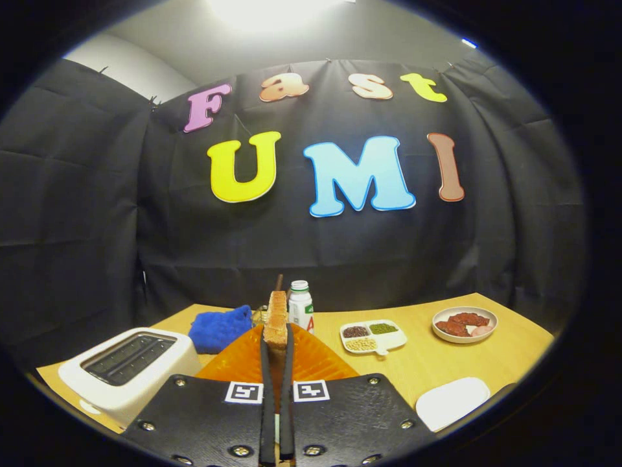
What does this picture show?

It shows a gripper holding bread over a table set with a toaster and food, in front of a dark curtain with large letters.

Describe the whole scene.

A gripper holds a piece of bread upright above a wooden table, with a black curtain behind it carrying colourful letters. On the table are a toaster, a crumpled cloth, a bottle, a divided dish of beans or grains, and a bowl of reddish food.

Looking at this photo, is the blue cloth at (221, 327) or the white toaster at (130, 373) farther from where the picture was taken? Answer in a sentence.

The farther one is the blue cloth.

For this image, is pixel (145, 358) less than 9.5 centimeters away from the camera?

nope

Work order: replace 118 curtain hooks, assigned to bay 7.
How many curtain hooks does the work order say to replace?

118 hooks

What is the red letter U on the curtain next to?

The U is yellow, not red; it's next to the M.

